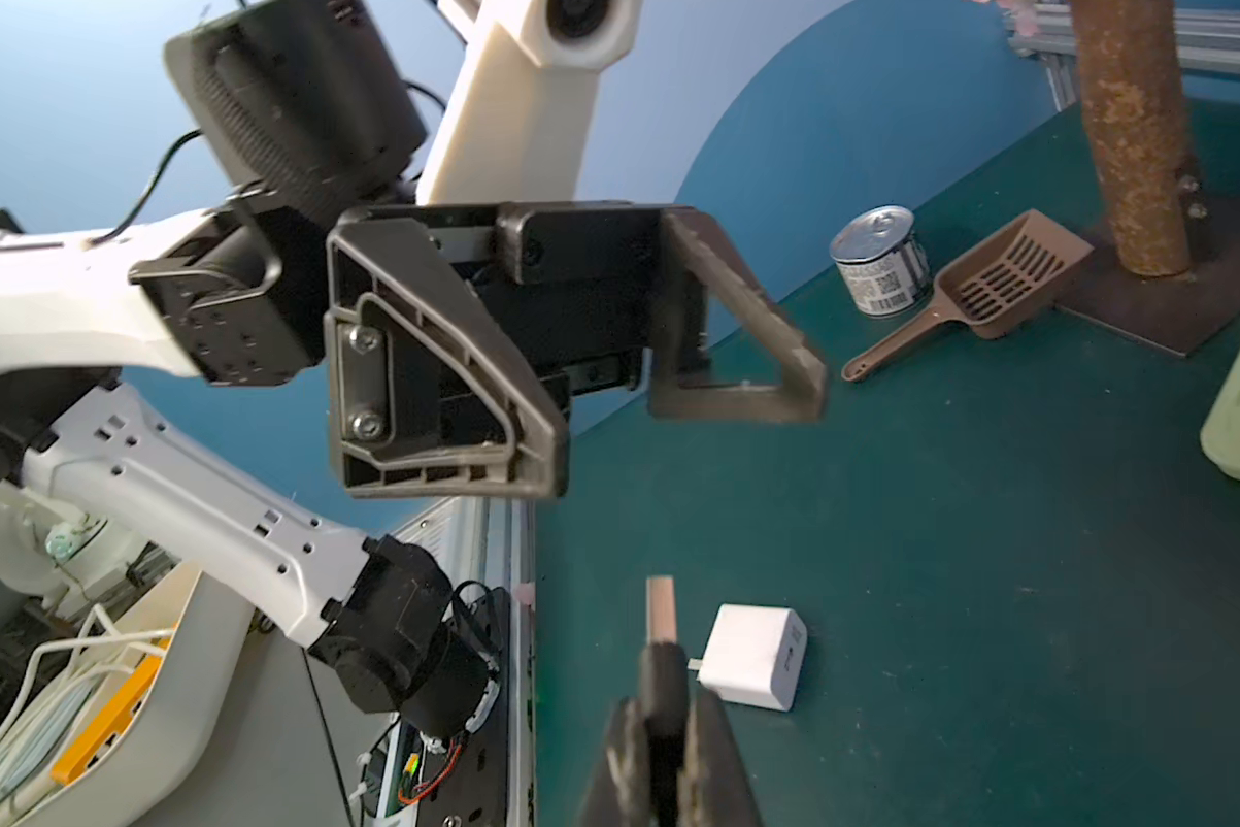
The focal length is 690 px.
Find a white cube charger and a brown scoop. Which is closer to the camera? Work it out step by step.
White cube charger: pixel (758, 644), depth: about 41.8 cm
Brown scoop: pixel (992, 289), depth: about 58.0 cm
Depths: 41.8 < 58.0
Answer: white cube charger
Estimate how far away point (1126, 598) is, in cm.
35.7
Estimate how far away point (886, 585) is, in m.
0.437
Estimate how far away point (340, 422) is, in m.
0.171
